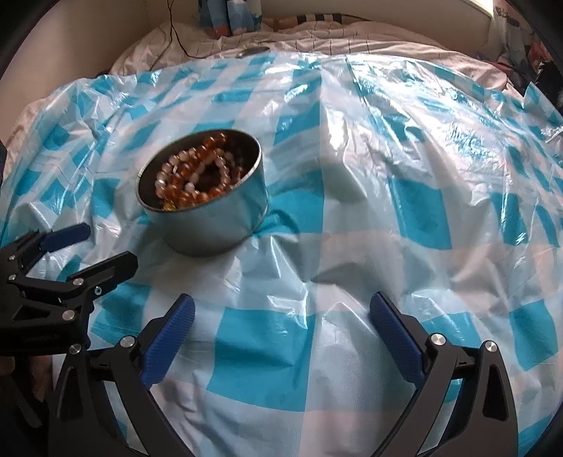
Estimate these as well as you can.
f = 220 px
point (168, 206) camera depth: 129 millimetres
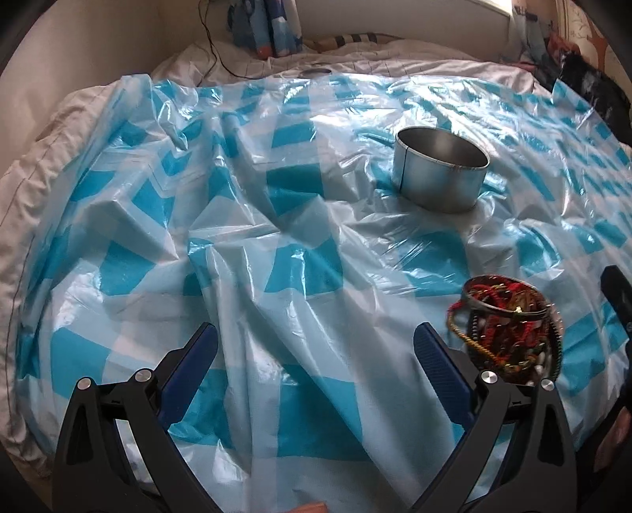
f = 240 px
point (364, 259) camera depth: 169 millimetres
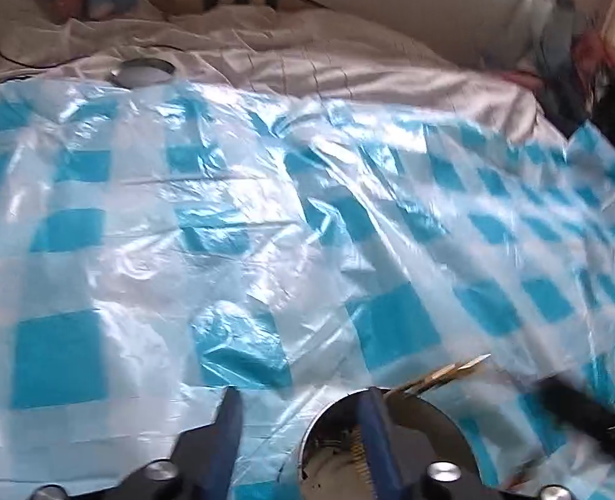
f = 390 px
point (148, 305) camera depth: 216 millimetres
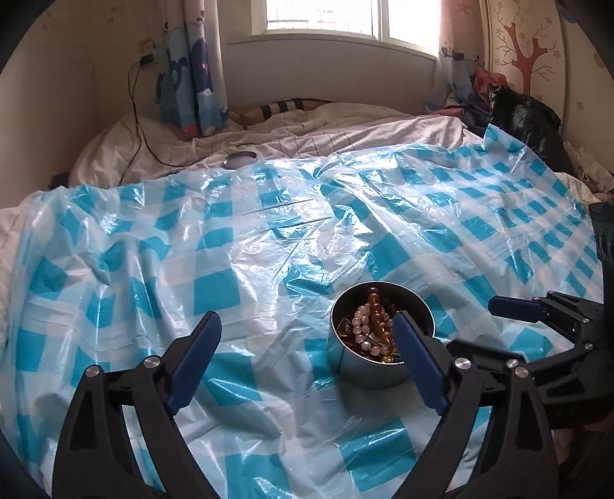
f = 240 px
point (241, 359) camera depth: 195 millimetres
